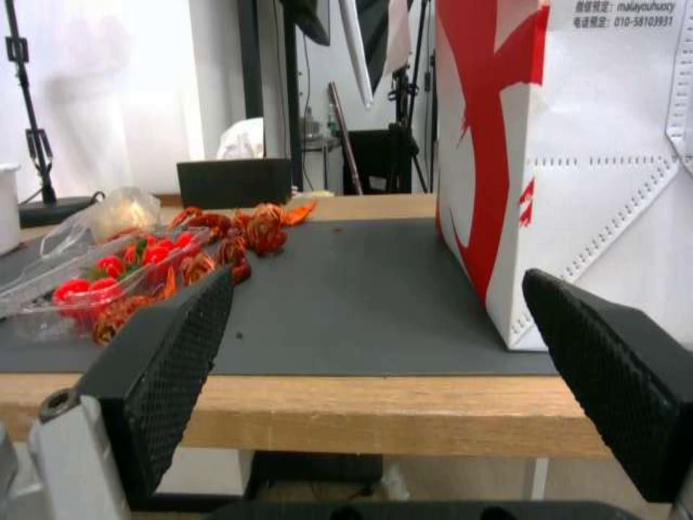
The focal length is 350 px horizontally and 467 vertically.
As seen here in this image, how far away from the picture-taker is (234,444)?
0.686ft

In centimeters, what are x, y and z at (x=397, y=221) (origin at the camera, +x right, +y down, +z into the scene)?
(8.4, -5.1, 59.3)

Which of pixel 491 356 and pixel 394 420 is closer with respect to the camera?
pixel 394 420

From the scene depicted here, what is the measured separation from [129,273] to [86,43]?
2.475 feet

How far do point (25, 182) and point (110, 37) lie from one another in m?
0.39

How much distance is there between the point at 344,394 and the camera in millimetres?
212

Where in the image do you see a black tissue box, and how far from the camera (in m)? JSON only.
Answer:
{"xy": [234, 183], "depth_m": 0.776}

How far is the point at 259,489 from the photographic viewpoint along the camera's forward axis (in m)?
1.15

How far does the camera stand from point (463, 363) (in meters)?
0.23

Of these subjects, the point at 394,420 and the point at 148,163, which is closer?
the point at 394,420

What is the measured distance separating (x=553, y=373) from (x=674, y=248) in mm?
101

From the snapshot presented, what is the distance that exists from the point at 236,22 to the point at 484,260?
1.05m

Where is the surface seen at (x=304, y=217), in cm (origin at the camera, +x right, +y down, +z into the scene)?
(-7.5, -5.9, 61.9)

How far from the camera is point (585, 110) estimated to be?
0.21 meters

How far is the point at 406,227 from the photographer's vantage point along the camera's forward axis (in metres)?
0.55

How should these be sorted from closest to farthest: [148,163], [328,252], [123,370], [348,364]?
[123,370], [348,364], [328,252], [148,163]

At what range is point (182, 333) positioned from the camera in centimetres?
8.6

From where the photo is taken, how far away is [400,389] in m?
0.21
